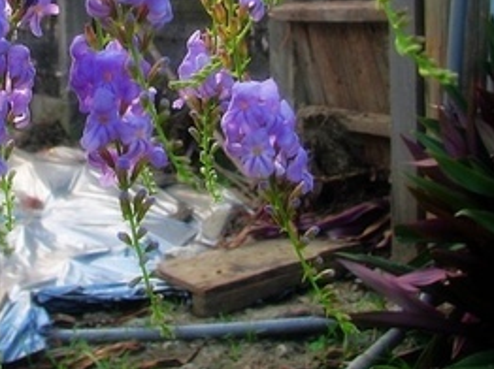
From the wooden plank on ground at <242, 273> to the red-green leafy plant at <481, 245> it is 2.7 feet.
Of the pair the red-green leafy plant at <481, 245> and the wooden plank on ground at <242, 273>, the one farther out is the wooden plank on ground.
